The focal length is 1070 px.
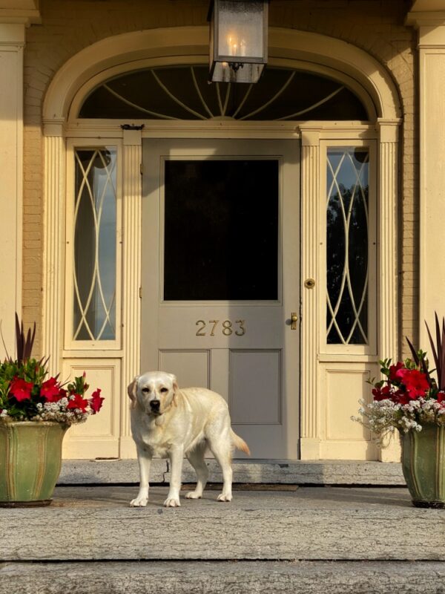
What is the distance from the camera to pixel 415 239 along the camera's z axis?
27.7 feet

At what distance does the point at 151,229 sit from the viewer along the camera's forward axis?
873 centimetres

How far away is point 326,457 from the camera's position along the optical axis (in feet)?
28.0

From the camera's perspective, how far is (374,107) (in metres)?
8.78

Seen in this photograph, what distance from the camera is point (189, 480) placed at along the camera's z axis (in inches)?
320

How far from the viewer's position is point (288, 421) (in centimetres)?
858

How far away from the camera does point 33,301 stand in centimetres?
838

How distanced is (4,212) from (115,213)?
0.91 meters

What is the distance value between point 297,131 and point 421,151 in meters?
1.02

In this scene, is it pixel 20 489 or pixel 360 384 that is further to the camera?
pixel 360 384

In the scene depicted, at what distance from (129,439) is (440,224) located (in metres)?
2.96

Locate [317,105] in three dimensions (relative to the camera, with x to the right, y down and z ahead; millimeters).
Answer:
(788, -1586, 8891)

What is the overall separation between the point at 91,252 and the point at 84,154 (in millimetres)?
810

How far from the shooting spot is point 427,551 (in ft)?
17.1

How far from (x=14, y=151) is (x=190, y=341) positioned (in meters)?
2.04

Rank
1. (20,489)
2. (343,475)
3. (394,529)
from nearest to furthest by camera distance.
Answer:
(394,529), (20,489), (343,475)

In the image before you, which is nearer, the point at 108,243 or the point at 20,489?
the point at 20,489

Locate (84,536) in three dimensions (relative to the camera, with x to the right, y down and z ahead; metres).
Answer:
(-0.68, 1.18, 5.30)

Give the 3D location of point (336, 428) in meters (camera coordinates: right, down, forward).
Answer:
(0.91, 1.05, 8.59)

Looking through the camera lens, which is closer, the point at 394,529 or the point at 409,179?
the point at 394,529

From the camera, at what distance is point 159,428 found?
632 cm

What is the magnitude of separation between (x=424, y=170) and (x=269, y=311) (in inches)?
65.2

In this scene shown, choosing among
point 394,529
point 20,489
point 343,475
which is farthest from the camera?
point 343,475
